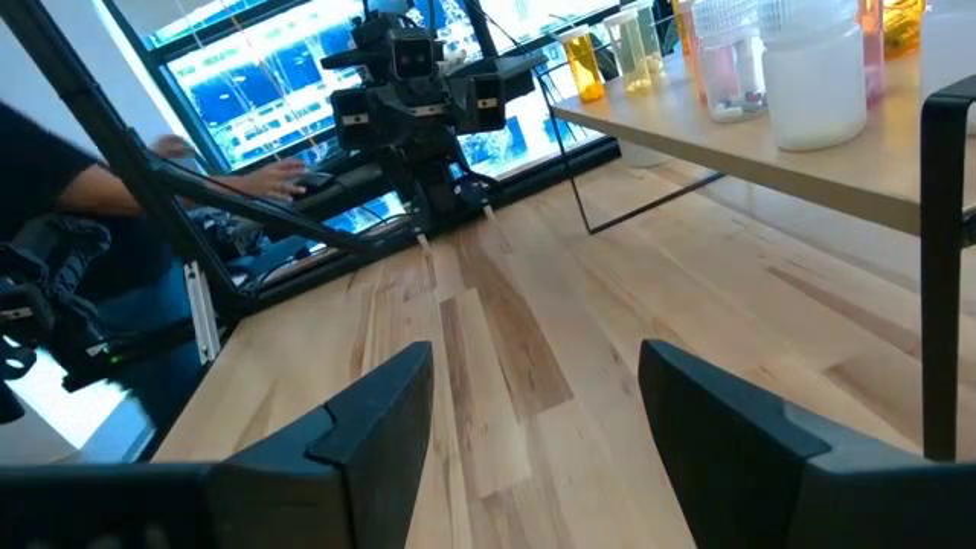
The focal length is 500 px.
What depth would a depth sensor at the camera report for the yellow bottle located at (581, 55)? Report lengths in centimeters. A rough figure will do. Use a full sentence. The distance from the camera to the yellow bottle located at (581, 55) is 45 centimetres.
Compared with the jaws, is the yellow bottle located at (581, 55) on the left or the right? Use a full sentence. Relative to the end effector, the yellow bottle located at (581, 55) falls on the right.
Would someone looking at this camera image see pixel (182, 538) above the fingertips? No.
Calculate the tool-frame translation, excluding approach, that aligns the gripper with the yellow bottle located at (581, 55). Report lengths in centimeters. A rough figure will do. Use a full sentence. In the gripper frame, pointing the fingers straight at the yellow bottle located at (581, 55) calls for a shift of 7 centimetres to the right and 9 centimetres up.
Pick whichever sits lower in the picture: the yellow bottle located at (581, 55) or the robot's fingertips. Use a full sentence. The robot's fingertips are lower in the picture.
